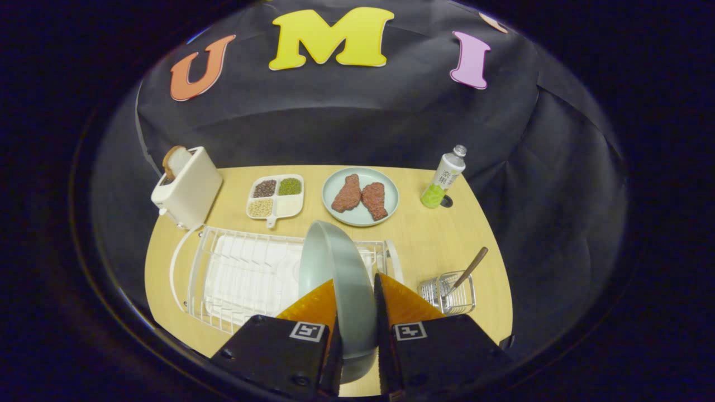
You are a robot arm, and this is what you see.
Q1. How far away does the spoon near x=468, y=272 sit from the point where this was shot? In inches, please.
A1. 9.1 in

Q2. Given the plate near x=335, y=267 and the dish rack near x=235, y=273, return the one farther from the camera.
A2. The dish rack

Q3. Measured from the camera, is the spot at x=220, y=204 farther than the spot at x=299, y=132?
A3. No

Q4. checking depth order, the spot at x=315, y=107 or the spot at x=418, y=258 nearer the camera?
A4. The spot at x=418, y=258

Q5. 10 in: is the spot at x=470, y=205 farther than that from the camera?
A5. Yes

